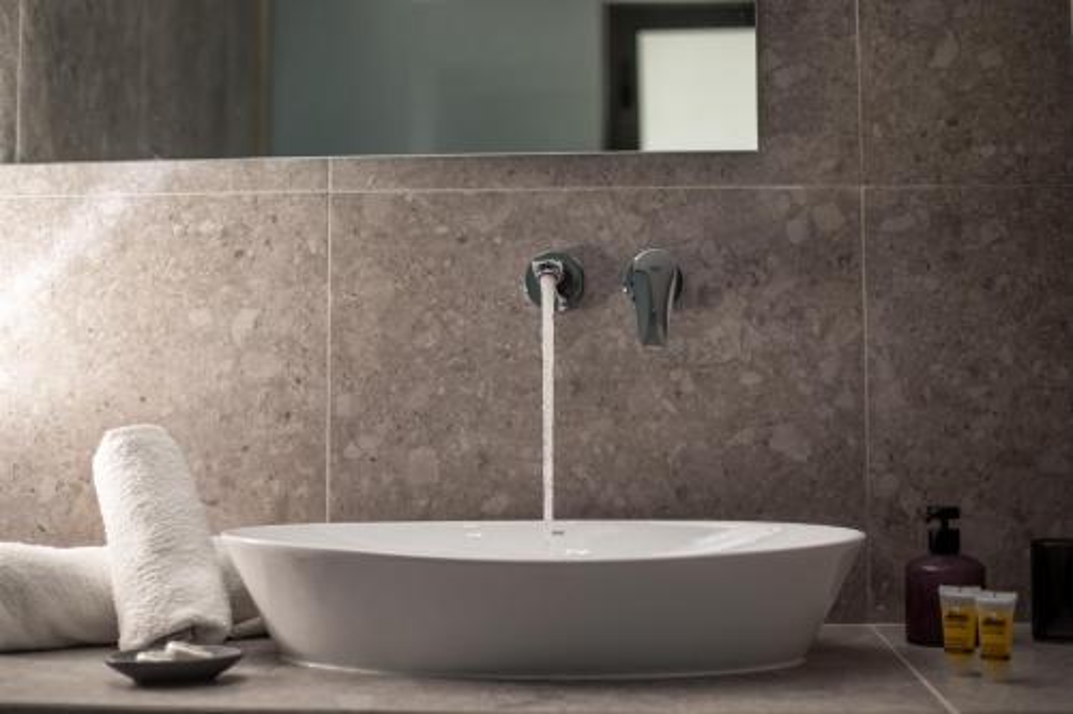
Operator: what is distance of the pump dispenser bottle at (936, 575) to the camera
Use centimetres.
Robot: 209.3cm from the camera.
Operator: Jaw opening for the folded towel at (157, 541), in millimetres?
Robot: That'd be about 104mm.
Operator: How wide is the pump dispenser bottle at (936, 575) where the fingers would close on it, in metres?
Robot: Looks like 0.082m.
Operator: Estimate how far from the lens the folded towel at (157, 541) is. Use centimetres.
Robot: About 200.9cm from the camera.
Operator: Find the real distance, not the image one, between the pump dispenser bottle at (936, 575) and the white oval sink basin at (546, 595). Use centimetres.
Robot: Roughly 50.8cm.
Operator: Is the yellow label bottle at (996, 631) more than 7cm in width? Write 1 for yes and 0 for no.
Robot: 0
